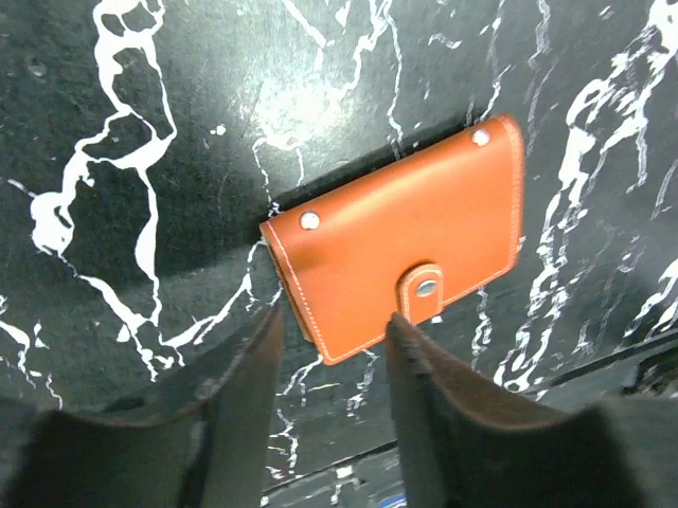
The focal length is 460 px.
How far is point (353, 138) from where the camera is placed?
0.17 m

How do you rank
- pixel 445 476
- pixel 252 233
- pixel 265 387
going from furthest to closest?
pixel 252 233, pixel 265 387, pixel 445 476

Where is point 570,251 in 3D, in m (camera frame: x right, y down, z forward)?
(0.132, -0.002, 0.261)

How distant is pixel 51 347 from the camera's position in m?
0.16

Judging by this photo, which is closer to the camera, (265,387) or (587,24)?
(265,387)

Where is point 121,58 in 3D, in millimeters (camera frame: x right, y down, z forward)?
(-59, -53, 122)

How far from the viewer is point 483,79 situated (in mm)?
176

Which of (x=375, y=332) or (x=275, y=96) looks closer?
(x=275, y=96)

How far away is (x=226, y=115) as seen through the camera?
14.2cm

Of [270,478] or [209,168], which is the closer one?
[209,168]

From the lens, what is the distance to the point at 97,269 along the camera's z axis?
0.15 meters

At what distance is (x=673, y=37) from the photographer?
0.21 metres

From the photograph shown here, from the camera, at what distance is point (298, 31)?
0.453 ft

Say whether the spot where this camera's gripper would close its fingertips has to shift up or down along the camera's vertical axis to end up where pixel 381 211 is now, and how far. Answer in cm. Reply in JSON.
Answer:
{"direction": "up", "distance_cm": 3.5}

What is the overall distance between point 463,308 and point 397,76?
0.440 ft

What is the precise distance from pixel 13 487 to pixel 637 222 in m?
0.32

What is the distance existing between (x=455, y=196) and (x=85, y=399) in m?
0.16

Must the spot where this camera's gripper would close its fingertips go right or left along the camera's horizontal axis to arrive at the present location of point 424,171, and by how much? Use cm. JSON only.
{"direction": "right", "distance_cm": 3.5}

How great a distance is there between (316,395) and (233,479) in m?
0.16

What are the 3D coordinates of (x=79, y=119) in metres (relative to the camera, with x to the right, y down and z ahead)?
(-0.072, -0.037, 0.126)

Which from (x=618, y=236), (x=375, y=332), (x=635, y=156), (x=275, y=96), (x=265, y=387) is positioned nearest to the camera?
(x=265, y=387)

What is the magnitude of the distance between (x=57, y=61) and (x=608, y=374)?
0.43 m

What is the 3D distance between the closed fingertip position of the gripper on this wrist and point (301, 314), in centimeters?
4.0

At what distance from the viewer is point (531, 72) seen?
0.18 m

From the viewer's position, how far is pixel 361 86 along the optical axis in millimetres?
156

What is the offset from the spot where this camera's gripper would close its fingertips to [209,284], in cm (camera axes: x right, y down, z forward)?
(-4.6, -0.8, 2.2)

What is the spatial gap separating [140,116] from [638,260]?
310 millimetres
